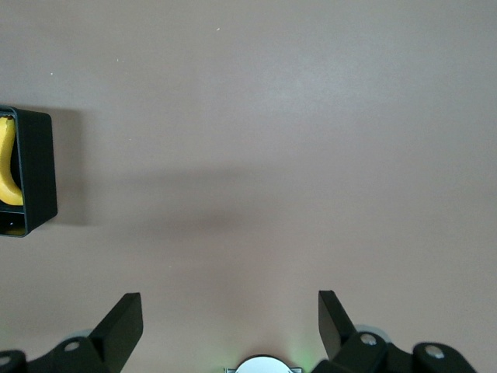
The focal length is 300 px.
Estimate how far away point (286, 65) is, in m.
0.573
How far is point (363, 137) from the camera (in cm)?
59.4
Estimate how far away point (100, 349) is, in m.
0.112
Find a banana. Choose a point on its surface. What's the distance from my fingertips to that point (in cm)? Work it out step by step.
Where the fingertips would meet: pixel (230, 297), depth ≈ 16.4 cm
Banana: pixel (11, 194), depth ≈ 60.8 cm
Ahead = object depth - fingertip depth = 60.8 - 16.4 = 44.4 cm
Right of the fingertips ≈ -47.8 cm
Down from the fingertips ≈ -4.6 cm
Total distance = √(ahead² + right² + down²) = √(44.4² + (-47.8)² + (-4.6)²) = 65.4 cm
